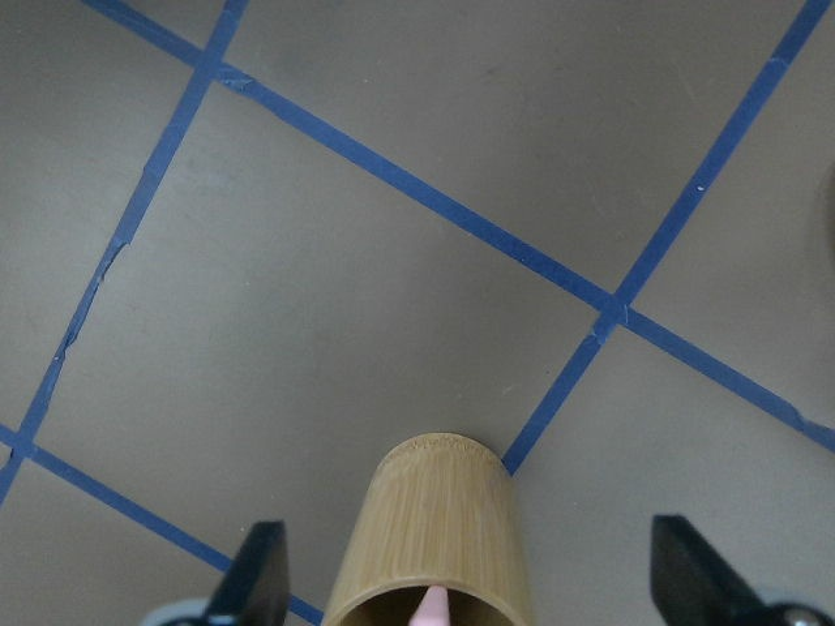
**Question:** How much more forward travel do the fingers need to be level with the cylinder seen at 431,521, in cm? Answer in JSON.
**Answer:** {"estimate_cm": 7}

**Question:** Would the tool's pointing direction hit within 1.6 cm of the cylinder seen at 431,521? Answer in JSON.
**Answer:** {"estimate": false}

